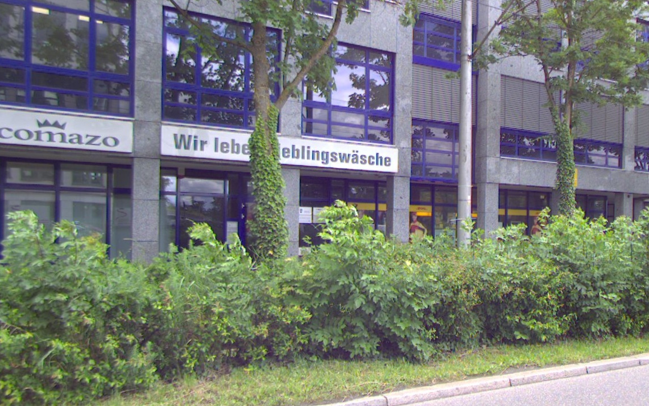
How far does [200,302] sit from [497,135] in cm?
1581

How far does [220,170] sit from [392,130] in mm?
5446

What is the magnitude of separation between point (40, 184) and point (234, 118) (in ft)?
17.8

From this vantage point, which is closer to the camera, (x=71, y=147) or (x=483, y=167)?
(x=71, y=147)

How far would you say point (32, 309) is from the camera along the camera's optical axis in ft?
15.4

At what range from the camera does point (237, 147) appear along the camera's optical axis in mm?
15135

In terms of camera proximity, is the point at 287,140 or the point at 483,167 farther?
the point at 483,167

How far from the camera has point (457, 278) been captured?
6.43m

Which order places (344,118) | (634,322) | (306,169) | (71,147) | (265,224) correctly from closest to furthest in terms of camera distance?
(634,322) < (265,224) < (71,147) < (344,118) < (306,169)

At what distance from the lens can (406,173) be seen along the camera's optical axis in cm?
1843

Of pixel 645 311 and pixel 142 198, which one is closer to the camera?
pixel 645 311

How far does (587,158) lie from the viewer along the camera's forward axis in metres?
21.5

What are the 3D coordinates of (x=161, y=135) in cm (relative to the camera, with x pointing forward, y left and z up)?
(1434, 396, 158)

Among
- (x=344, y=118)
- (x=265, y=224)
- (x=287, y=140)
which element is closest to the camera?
(x=265, y=224)

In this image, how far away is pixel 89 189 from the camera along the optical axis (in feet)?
54.2

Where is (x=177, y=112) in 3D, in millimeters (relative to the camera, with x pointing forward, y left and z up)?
(14854, 3697, 2202)

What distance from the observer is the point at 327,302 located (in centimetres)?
601

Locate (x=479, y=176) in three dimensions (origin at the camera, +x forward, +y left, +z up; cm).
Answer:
(1913, -541, 89)

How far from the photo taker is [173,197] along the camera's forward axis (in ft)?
56.4

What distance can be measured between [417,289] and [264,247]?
17.9ft

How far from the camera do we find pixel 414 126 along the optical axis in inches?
727

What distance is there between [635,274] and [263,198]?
6.75m

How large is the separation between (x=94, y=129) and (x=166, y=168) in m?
3.86
